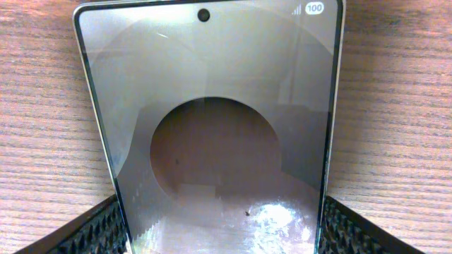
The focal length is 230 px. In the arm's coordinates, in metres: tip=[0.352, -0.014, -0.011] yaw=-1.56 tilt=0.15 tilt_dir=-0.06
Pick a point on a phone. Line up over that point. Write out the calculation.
Phone: at (212, 71)
Where the gripper would land: (225, 208)
Error right in the image ≈ -0.004 m
Error up in the image ≈ 0.056 m
Image right, in the arm's axes = (cos(yaw), sin(yaw)) = (cos(-1.56), sin(-1.56)) = (0.011, -1.000)
Image up, in the arm's axes = (-sin(yaw), cos(yaw)) = (1.000, 0.011)
Move = error right × image right + error up × image up = -0.004 × (0.011, -1.000) + 0.056 × (1.000, 0.011) = (0.056, 0.005) m
New position = tip + move = (0.352, -0.014) + (0.056, 0.005) = (0.408, -0.009) m
Distance to move = √(0.056² + 0.005²) = 0.056 m
Lined up before the move (within 0.02 m)? 0.056 ≥ 0.02, so no
